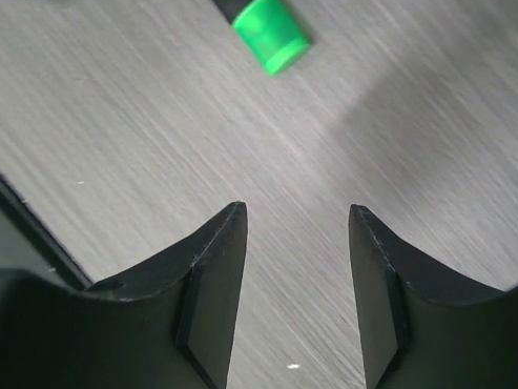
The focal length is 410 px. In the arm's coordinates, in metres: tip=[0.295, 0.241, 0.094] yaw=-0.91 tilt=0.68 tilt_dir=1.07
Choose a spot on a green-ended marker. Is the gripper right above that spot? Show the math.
Green-ended marker: at (250, 5)
Going straight down, the gripper lands at: (343, 159)
Gap right in the image ≈ -0.044 m
Gap up in the image ≈ 0.077 m
Image right, in the arm's axes = (cos(yaw), sin(yaw)) = (cos(-0.91), sin(-0.91)) = (0.614, -0.790)
Image up, in the arm's axes = (-sin(yaw), cos(yaw)) = (0.790, 0.614)
Move = gap right * image right + gap up * image up = -0.044 * (0.614, -0.790) + 0.077 * (0.790, 0.614) = (0.034, 0.082) m
Goal = tip + move = (0.295, 0.241) + (0.034, 0.082) = (0.329, 0.323) m
Distance to move = sqrt(0.034^2 + 0.082^2) = 0.089 m
Lined up (within 0.02 m)? 0.089 >= 0.02, so no
